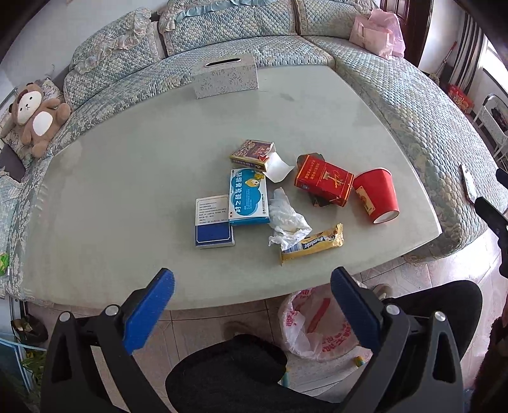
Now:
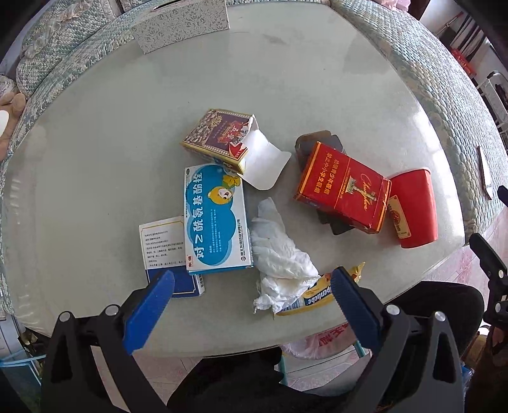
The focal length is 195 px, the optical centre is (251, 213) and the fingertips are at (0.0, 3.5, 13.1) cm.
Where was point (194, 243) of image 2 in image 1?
[235, 205]
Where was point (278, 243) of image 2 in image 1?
[284, 208]
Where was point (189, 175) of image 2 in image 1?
[233, 173]
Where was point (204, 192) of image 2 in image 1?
[243, 181]
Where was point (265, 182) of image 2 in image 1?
[278, 178]
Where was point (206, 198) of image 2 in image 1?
[244, 183]
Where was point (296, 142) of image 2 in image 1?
[297, 158]
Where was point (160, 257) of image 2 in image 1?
[208, 217]
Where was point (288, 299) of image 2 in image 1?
[290, 239]
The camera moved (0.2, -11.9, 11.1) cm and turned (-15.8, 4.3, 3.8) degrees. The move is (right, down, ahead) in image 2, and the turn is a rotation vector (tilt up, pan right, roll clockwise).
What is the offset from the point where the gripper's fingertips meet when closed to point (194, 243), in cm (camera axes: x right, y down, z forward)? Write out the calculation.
Match in image 1: (235, 205)
Lens distortion: small
Corrected for the turn = (235, 205) rotated by (15.8, -4.3, -3.8) degrees = (216, 150)
Parallax in y = 150 - 243 = -93 px
Pixels from centre = 150 - 213 = -63 px
Depth = (focal length * move down - pixels from centre * move ahead) / parallax = (195 * (-11.9) - (-63) * 11.1) / (-93) = (-2320.5 - (-699.3)) / (-93) = -1621.2 / (-93) = 17.4 cm
Right of the camera: about -5.3 cm
Down from the camera: about 2.7 cm
From the fingertips = (right, down, depth) - fingertips = (-5.3, 2.7, 17.4) - (0.0, 3.5, 13.1) = (-5.3, -0.8, 4.3) cm
Would closing now pinch that exact spot? no
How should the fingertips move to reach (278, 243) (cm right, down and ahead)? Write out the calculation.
Match in image 1: (284, 208)
Lens distortion: small
Corrected for the turn = (284, 208) rotated by (15.8, -4.3, -3.8) degrees = (268, 151)
Parallax in y = 151 - 243 = -92 px
Pixels from centre = 151 - 213 = -62 px
Depth = (focal length * move down - pixels from centre * move ahead) / parallax = (195 * (-11.9) - (-62) * 11.1) / (-92) = (-2320.5 - (-688.2)) / (-92) = -1632.3 / (-92) = 17.7 cm
Right of the camera = (x - centre x) * depth / focal length = (278 - 251) * 17.7 / 195 = 2.5 cm
Down from the camera = (y - centre y) * depth / focal length = (243 - 213) * 17.7 / 195 = 2.7 cm
From the fingertips = (right, down, depth) - fingertips = (2.5, 2.7, 17.7) - (0.0, 3.5, 13.1) = (2.5, -0.8, 4.6) cm
Would closing now pinch that exact spot? no
